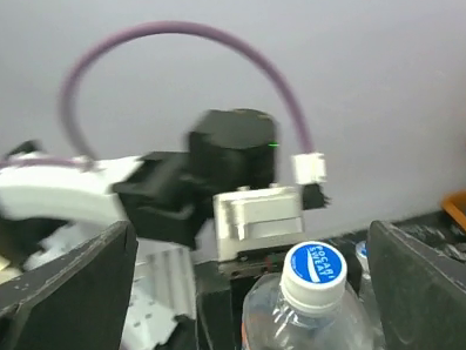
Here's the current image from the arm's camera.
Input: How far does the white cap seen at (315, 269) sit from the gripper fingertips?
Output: Distance is 7.3 centimetres.
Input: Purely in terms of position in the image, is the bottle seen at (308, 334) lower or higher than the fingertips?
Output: The bottle seen at (308, 334) is lower in the image.
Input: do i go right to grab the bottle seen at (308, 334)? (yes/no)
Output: Yes
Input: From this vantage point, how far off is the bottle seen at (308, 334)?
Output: Approximately 21.5 centimetres.
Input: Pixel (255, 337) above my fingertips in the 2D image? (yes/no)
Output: No.
